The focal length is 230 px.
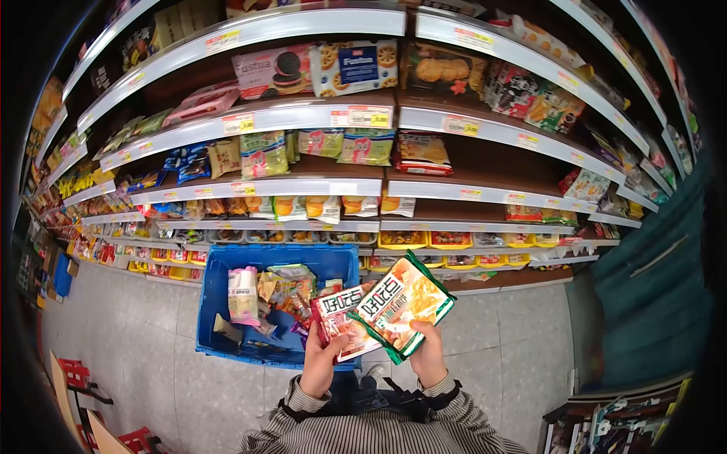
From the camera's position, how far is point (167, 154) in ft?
1.613

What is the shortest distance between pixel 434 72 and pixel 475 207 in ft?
1.547

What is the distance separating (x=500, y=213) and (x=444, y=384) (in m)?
0.603

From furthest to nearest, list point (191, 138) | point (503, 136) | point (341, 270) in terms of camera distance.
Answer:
point (341, 270) → point (191, 138) → point (503, 136)

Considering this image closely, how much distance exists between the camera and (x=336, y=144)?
53.4 centimetres

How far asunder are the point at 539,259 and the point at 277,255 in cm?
132.5

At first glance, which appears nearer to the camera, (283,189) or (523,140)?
(523,140)

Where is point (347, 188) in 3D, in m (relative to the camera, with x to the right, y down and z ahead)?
(-0.040, -0.110, 0.538)

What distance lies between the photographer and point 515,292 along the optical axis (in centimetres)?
142.0

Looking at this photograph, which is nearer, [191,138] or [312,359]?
[312,359]

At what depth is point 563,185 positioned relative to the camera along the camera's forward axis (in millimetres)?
562

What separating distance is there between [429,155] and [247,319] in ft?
2.672

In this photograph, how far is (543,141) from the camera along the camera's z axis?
0.383m

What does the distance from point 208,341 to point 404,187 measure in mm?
835

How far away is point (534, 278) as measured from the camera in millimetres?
1401

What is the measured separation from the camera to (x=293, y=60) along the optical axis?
0.319m

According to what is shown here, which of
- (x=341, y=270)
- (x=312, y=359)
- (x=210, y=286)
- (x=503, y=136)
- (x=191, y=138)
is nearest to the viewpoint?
(x=312, y=359)

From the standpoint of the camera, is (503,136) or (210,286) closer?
(503,136)

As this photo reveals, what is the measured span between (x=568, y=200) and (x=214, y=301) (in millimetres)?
1335

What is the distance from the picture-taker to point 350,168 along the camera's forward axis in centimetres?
54.4

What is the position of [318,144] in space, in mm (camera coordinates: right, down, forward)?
(-114, -223, 540)

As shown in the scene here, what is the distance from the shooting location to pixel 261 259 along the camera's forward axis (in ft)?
2.692

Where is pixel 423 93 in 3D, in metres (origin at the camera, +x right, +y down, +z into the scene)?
(0.119, -0.287, 0.398)
